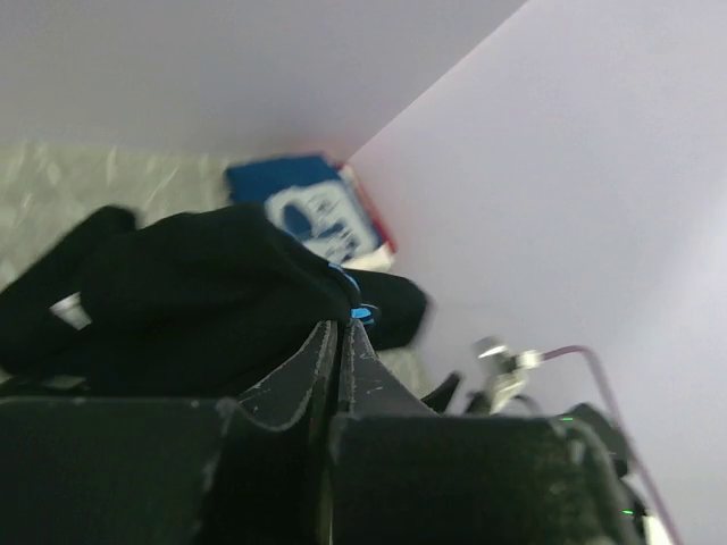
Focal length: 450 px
Is the spot at <156, 110> more in the foreground than the spot at <478, 516>?
A: No
B: Yes
Answer: A
What's the z-distance of the spot at <705, 219> from the camera?
A: 438 mm
B: 303 mm
C: 635 mm
D: 920 mm
Answer: C
Range to the spot at <320, 192>?
A: 440 mm
B: 231 mm
C: 840 mm
Answer: C
What is the depth value of the spot at <723, 127>?
A: 609 mm
B: 1160 mm
Answer: A
Need depth of the spot at <684, 194> from the camera.
A: 647 mm
B: 1178 mm
C: 356 mm
D: 2143 mm
Answer: A
What's the range from the camera to the spot at <707, 454>?
A: 324 mm
B: 676 mm
C: 155 mm
D: 74 mm
Answer: B
Estimate the true distance between the spot at <707, 454> and the spot at <723, 127>.
A: 343 mm
B: 486 mm
Answer: B
